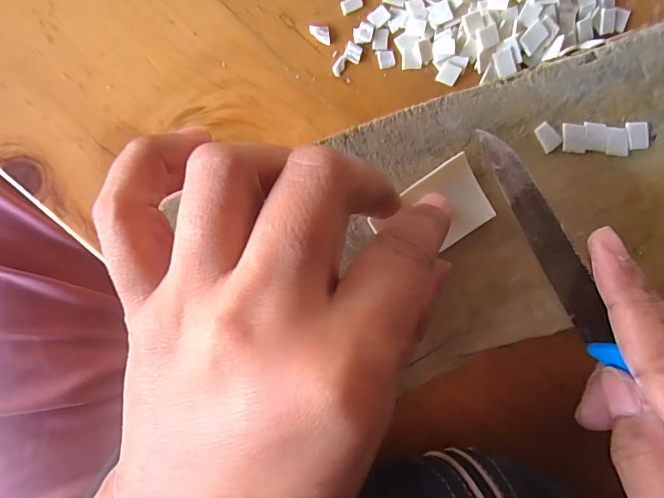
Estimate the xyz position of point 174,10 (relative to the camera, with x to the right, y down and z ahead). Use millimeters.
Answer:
(-58, -88, 163)

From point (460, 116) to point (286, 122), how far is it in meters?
0.065

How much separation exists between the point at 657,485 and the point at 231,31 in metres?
0.204

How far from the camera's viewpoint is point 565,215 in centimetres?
17.0

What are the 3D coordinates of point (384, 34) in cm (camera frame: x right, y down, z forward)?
(2.0, -8.2, 17.0)

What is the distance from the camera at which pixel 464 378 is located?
7.35 inches

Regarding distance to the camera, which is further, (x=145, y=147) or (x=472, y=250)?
(x=472, y=250)

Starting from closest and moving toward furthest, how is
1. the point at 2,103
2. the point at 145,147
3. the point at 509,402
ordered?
the point at 145,147 → the point at 2,103 → the point at 509,402

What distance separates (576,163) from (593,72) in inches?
1.35

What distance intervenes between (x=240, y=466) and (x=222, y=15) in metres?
0.152

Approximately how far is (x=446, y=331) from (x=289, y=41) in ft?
0.410

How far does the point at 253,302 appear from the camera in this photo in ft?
0.324

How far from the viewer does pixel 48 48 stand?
0.159m

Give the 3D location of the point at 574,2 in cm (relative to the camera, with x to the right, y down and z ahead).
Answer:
(9.5, -9.7, 17.5)

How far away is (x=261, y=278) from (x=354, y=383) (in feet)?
0.101

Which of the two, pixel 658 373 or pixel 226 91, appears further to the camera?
pixel 226 91

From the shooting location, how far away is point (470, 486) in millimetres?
146

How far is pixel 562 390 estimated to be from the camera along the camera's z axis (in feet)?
0.580

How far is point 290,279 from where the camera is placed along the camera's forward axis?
10.1cm

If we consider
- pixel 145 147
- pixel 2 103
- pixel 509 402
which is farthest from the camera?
pixel 509 402

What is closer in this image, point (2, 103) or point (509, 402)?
point (2, 103)

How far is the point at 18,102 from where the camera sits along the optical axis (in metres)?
0.159

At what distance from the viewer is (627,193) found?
172mm
